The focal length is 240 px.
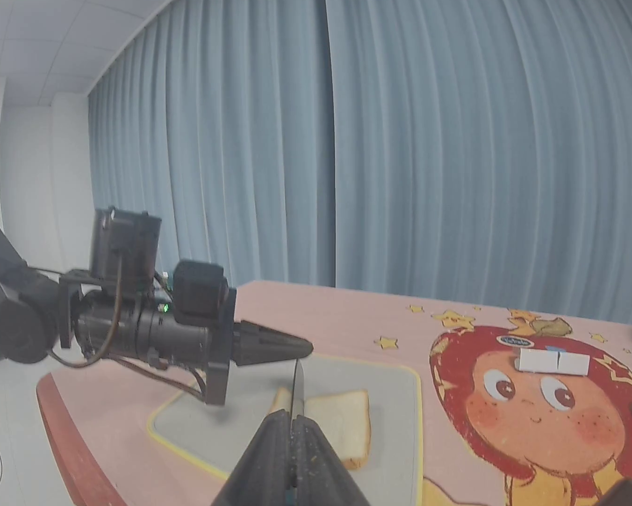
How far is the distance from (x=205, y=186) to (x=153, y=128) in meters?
0.725

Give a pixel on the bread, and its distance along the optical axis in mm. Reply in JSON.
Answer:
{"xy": [345, 419], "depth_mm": 181}

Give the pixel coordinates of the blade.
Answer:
(297, 390)

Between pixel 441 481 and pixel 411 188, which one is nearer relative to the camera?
pixel 441 481

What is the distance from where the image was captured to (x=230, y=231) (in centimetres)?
133.8

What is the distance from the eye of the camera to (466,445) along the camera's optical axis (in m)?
0.153

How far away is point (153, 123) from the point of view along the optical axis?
1459 millimetres

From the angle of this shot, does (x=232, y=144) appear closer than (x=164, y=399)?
No

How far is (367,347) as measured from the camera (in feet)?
1.074

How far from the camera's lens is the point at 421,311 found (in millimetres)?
450

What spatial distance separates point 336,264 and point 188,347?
89.5 centimetres

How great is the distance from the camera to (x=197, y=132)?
1.303 meters

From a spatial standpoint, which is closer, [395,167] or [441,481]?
[441,481]

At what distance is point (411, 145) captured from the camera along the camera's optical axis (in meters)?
0.889

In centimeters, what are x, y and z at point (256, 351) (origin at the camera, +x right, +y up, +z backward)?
(-5.0, -8.3, -19.0)

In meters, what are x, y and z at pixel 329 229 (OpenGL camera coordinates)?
(0.058, 0.101, -1.070)

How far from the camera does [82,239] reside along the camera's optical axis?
2083 mm

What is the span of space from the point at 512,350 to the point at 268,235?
1110 millimetres

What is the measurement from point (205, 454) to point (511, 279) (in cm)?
103.0
